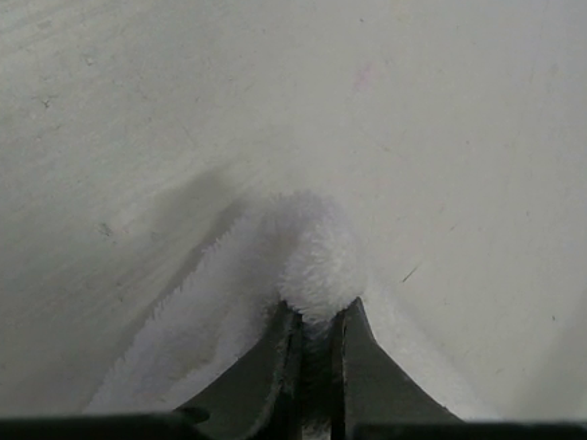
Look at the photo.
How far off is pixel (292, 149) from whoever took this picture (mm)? 172mm
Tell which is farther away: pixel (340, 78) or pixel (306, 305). pixel (340, 78)
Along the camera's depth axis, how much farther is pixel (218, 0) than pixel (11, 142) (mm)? 25mm
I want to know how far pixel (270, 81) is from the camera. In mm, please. 165mm
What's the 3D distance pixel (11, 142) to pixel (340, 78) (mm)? 102mm
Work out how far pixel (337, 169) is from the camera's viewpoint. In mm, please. 185mm
